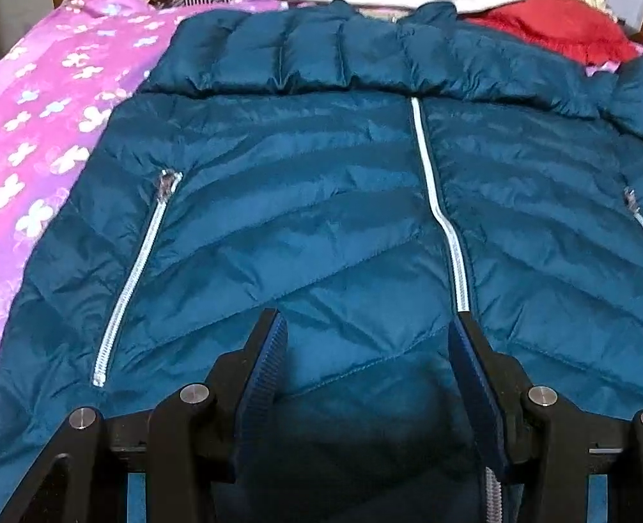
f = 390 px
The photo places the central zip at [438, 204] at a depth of 0.224 m.
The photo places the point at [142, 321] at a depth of 0.185 m.
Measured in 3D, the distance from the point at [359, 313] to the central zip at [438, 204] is 0.091 m.
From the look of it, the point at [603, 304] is 0.173 m from the camera.
